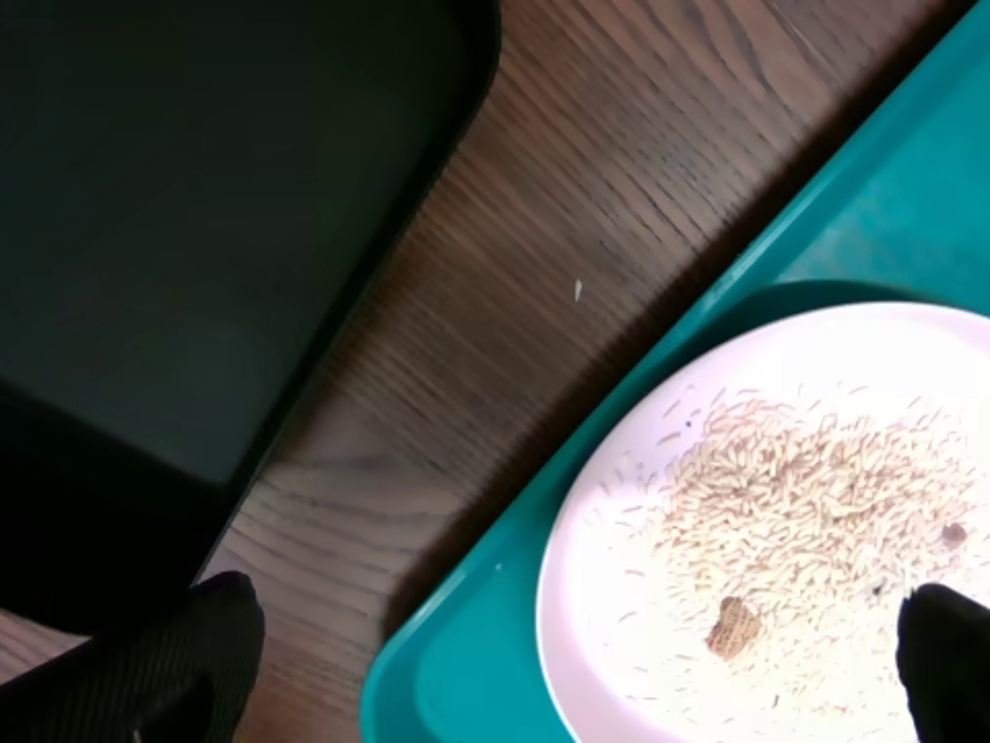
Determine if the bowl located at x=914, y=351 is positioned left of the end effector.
No
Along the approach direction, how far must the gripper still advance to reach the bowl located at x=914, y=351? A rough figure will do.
11 cm or so.
